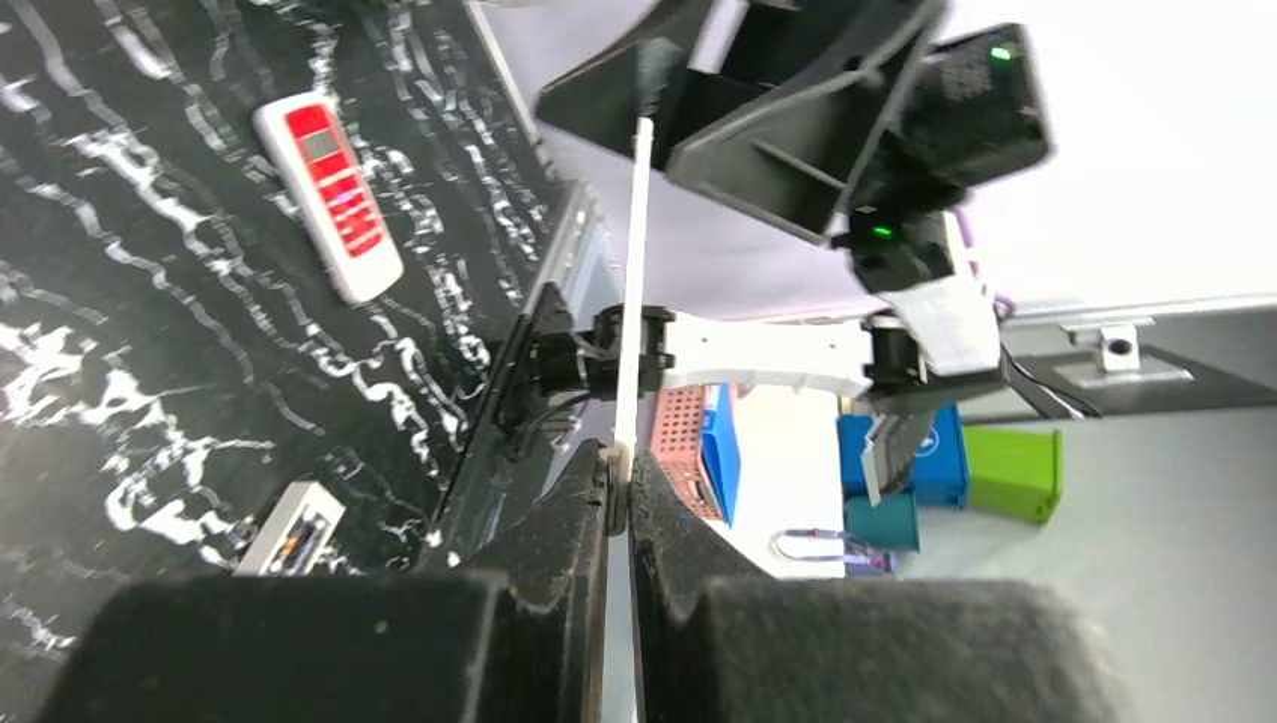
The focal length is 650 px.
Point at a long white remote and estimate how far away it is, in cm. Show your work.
Location: (298, 127)
Opposite edges: (285, 98), (382, 291)
Span in the image = √((382 - 285)² + (291 - 98)²) = 216 px
Physical span ≈ 13.3 cm
Distance = focal length · physical span / span in the image = 650 · 13.3 / 216 = 40.0 cm
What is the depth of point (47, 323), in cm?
28.2
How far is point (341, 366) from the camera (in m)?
0.440
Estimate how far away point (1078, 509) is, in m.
2.591
